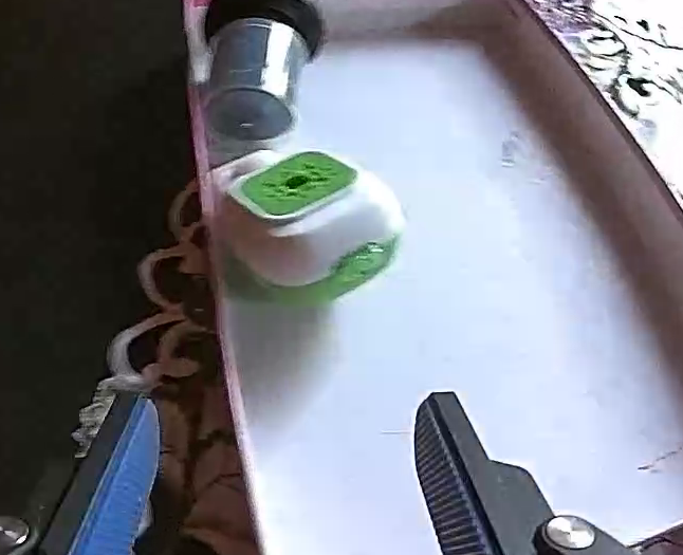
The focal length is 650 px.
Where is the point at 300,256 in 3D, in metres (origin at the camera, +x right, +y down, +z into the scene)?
(-0.012, -0.006, 0.195)

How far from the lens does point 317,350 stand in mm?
227

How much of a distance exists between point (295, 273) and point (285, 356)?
0.133ft

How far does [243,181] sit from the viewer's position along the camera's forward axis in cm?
22.0

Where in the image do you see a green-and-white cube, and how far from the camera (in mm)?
(309, 224), 196 mm

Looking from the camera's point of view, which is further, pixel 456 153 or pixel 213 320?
pixel 456 153

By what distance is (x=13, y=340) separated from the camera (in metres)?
0.22

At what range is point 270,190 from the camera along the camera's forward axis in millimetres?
213

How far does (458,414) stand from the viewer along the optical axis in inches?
4.28

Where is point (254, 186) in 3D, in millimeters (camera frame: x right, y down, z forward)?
(-29, -30, 216)

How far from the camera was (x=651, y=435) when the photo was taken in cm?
21.7

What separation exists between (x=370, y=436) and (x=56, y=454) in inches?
4.11

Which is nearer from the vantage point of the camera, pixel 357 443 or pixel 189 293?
pixel 357 443

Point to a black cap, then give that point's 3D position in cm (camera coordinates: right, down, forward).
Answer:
[264,6], at (-3.3, -12.0, 27.0)

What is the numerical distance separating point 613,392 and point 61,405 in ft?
0.65

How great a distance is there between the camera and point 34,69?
313mm

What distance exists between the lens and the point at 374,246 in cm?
20.4

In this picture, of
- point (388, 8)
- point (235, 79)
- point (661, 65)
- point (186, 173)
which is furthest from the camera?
point (661, 65)

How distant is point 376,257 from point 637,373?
0.377 ft
